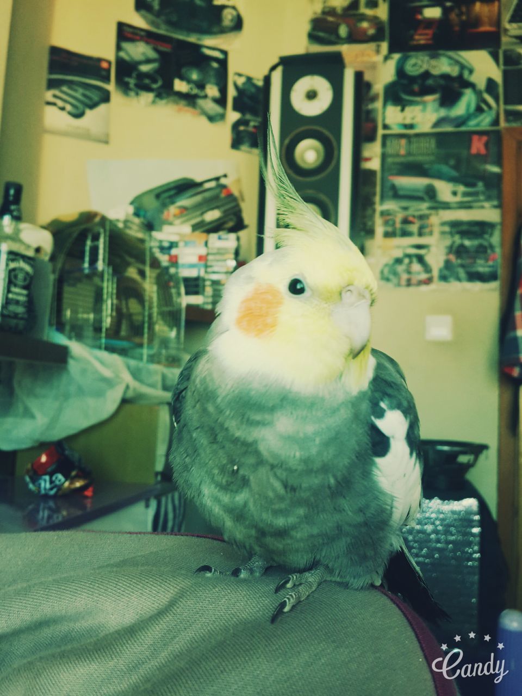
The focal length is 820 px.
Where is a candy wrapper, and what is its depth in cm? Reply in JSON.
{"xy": [58, 472], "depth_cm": 149.6}
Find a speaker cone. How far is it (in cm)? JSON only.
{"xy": [309, 152], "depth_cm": 190.6}
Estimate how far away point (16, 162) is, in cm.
190.0
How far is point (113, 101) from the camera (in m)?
2.176
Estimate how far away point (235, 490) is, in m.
0.997
